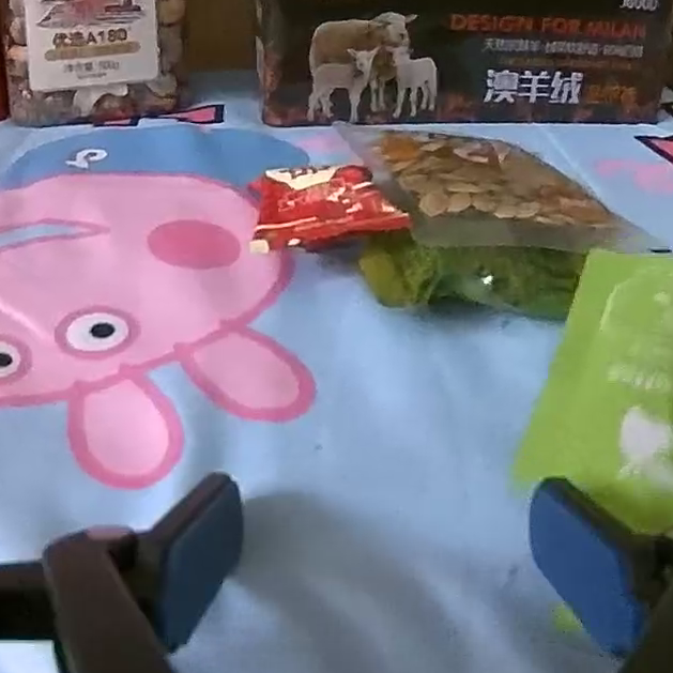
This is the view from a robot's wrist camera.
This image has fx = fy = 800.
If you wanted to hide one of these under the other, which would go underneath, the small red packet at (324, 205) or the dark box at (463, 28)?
the small red packet
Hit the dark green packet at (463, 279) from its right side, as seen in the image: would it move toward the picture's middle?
yes
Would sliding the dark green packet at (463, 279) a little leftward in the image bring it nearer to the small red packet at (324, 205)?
yes
